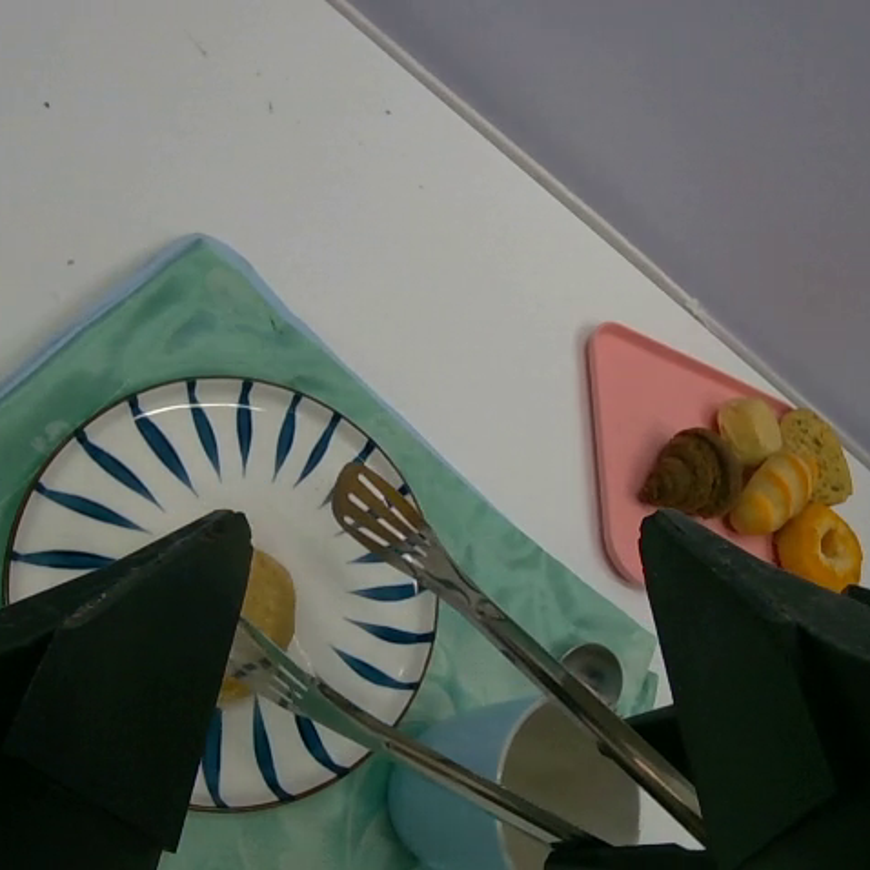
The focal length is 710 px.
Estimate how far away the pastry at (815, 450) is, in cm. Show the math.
True span ≈ 10.1 cm
Edge pixels: (794, 410), (842, 499)
Span in the image = √((842 − 794)² + (499 − 410)²) = 101 px
Distance = focal length × true span / span in the image = 710 × 10.1 / 101 = 71.0 cm
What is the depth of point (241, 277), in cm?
38.7
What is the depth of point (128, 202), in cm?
37.8
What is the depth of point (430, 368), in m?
0.465
